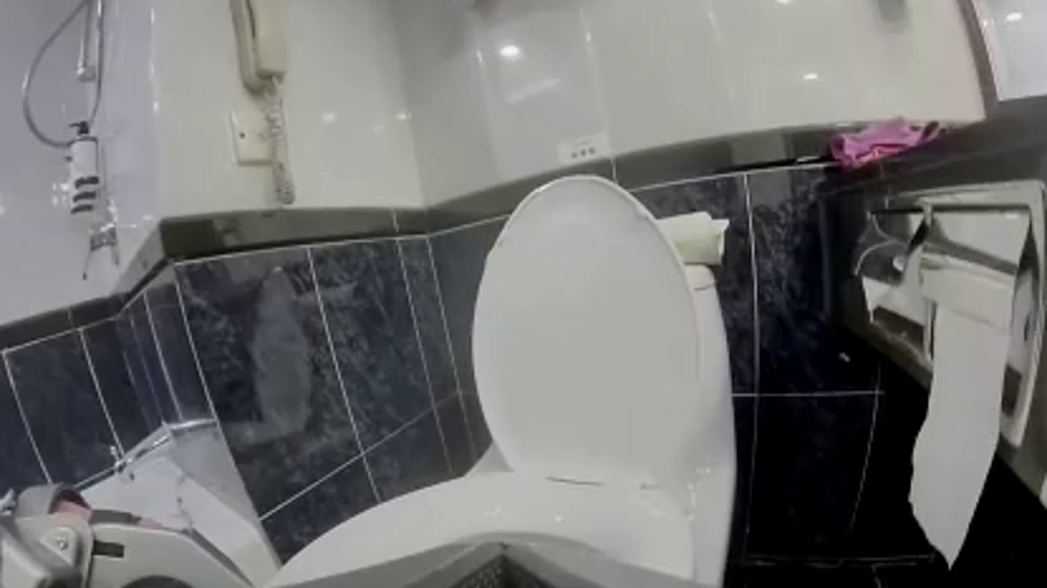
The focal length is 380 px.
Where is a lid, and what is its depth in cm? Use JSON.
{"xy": [586, 352], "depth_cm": 53.7}
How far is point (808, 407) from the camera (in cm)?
60.1
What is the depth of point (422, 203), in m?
0.87
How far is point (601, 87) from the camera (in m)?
0.61
